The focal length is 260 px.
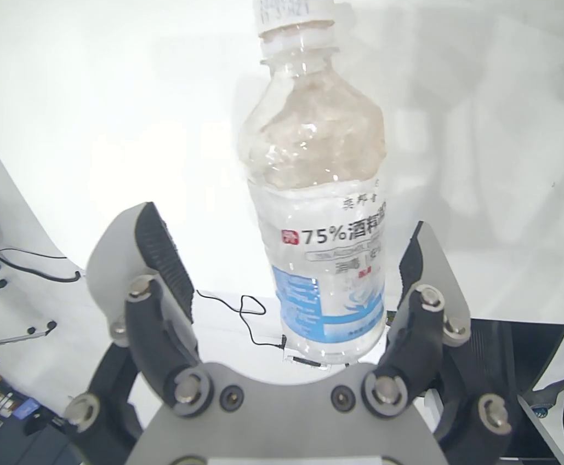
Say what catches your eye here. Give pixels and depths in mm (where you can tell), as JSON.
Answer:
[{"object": "clear bottle", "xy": [317, 185]}, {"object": "white table", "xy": [114, 59], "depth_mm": 141}]

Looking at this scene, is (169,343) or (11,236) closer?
(169,343)

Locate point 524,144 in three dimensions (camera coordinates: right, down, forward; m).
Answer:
(0.124, -0.044, 0.121)

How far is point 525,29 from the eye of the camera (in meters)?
0.094

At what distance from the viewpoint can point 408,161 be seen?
139mm

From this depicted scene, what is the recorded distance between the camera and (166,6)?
120 millimetres

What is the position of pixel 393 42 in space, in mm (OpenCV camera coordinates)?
(51, -87, 109)

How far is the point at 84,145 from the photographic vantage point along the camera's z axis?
18.2 cm

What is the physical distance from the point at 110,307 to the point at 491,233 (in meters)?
0.194

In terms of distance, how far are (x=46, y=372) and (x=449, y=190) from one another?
11.611 feet

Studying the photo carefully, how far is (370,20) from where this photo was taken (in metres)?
0.106

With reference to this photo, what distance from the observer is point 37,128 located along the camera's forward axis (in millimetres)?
182

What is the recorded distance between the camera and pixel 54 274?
1522 mm

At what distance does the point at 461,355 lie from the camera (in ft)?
0.244

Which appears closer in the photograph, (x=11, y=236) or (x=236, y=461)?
(x=236, y=461)

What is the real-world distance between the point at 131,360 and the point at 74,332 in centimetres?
248.8

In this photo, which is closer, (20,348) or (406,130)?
(406,130)
